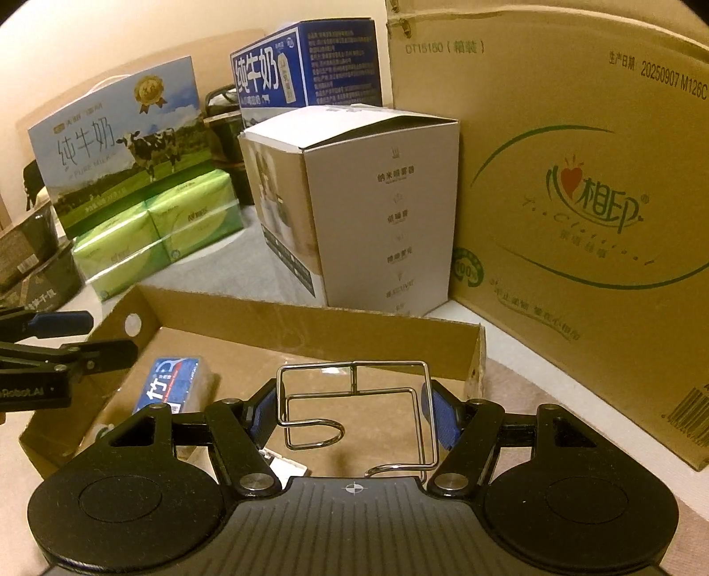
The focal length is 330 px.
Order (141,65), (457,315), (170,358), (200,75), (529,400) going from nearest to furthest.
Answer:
1. (529,400)
2. (170,358)
3. (457,315)
4. (141,65)
5. (200,75)

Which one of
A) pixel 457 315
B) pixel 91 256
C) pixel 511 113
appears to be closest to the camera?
pixel 511 113

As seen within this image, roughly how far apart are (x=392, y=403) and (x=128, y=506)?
0.22 metres

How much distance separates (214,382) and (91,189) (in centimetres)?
36.5

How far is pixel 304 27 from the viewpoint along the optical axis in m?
0.22

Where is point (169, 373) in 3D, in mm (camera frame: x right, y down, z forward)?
(-155, 56, 244)

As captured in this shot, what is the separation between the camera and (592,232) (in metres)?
0.17

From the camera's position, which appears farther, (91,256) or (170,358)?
(91,256)

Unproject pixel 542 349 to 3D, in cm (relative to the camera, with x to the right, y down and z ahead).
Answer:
(16.6, 3.7, 25.8)

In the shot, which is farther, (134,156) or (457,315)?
(134,156)

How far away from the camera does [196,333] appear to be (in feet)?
1.05

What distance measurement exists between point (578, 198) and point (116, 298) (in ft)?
1.78

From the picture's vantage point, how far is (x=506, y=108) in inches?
7.04

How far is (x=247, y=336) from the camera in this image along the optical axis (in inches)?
11.52

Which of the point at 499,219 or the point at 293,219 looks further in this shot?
the point at 499,219

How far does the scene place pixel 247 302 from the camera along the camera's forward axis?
0.26 metres

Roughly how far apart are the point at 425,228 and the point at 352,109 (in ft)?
0.37

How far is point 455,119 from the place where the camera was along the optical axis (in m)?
0.22

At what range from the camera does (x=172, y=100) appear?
0.36 metres

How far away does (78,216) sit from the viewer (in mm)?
358

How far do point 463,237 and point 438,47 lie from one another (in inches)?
6.53

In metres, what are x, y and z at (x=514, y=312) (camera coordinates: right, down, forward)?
(0.141, 0.005, 0.269)

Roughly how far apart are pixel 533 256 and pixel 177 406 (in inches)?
11.63
